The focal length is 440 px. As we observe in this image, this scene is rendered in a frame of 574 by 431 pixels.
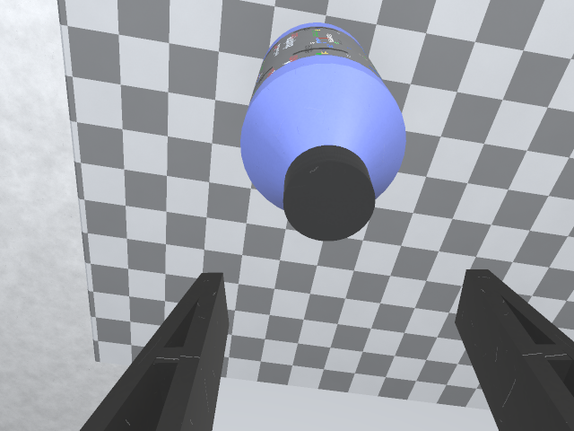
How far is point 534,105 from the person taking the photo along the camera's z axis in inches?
10.81

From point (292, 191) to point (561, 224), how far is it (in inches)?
10.56

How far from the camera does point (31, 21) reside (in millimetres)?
1112

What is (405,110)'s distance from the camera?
27.8 cm

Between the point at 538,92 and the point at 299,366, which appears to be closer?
the point at 538,92

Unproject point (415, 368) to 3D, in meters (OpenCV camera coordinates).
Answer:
(0.119, 0.141, 0.404)

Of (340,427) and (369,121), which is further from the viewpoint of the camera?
(340,427)

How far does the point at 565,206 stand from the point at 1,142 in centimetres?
144.1

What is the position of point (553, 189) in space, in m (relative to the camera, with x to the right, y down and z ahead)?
(0.186, -0.018, 0.305)

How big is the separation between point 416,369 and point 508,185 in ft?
0.639

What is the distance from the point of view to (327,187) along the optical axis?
0.458 feet

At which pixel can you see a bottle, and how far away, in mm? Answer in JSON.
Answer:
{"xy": [322, 132], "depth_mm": 152}

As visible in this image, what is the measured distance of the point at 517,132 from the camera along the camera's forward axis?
0.284 m

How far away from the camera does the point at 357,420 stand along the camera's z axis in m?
0.652

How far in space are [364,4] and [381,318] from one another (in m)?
0.244

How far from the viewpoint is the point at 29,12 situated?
1.101 m

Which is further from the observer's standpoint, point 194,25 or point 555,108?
point 555,108

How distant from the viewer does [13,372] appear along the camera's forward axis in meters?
1.828
